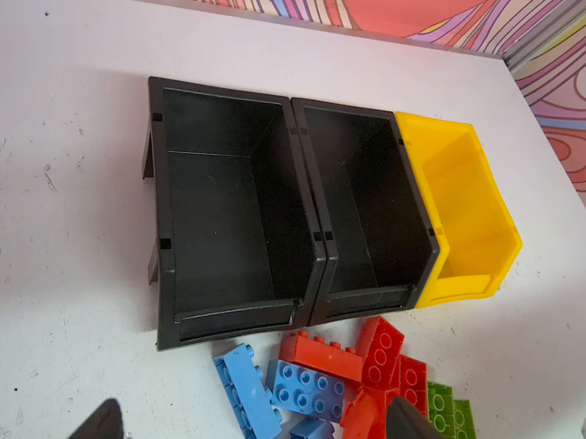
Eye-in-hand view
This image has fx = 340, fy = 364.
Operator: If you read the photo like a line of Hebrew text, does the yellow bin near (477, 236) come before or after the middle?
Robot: before
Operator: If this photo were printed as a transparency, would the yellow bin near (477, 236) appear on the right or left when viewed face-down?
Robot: left
